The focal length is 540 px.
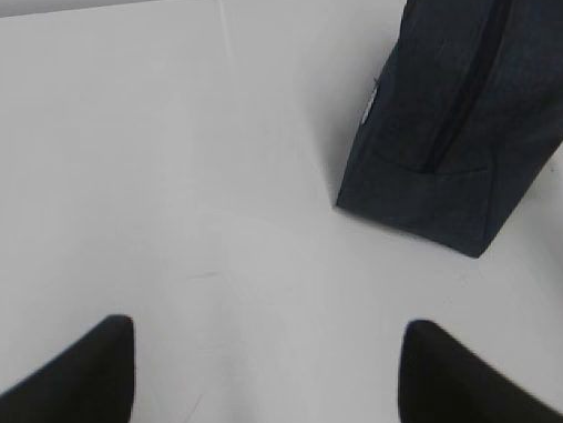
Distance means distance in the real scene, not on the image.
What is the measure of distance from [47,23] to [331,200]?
42.1 cm

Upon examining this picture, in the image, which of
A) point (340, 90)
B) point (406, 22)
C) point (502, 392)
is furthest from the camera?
point (340, 90)

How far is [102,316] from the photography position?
0.39 meters

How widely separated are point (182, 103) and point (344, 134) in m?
0.17

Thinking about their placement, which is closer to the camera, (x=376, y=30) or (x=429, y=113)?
(x=429, y=113)

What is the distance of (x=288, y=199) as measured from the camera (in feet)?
1.52

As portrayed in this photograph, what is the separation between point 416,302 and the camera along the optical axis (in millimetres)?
402

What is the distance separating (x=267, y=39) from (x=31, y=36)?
27.2 centimetres

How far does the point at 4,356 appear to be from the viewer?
36.4 centimetres

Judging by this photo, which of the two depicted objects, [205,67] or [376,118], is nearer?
[376,118]

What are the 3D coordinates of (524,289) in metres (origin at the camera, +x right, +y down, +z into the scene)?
(0.178, 0.057, 0.413)

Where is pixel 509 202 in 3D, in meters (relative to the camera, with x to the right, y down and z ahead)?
(0.166, -0.007, 0.408)

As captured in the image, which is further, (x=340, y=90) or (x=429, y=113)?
(x=340, y=90)

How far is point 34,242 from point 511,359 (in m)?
0.36

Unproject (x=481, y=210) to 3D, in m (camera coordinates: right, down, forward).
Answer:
(0.145, -0.001, 0.405)

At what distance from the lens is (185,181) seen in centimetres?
47.3

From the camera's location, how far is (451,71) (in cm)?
32.4

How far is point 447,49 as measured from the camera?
0.32m

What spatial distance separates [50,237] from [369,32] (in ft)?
1.37

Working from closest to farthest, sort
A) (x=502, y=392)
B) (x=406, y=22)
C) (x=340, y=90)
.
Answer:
(x=502, y=392) < (x=406, y=22) < (x=340, y=90)

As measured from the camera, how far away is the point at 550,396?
0.36 meters

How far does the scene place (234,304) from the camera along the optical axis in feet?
1.30

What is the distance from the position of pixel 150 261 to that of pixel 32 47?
1.114 feet
